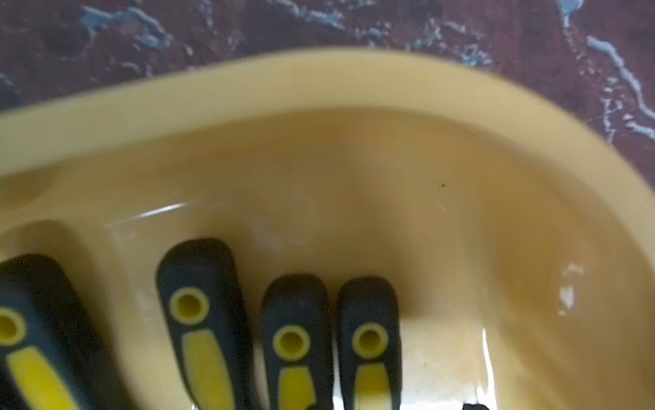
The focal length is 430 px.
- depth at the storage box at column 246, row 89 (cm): 5
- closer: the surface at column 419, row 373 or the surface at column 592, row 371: surface at column 592, row 371
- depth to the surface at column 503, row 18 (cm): 10
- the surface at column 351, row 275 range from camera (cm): 12
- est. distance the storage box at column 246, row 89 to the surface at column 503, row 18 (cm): 9
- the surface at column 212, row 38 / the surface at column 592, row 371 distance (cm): 11
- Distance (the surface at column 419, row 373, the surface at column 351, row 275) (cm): 3
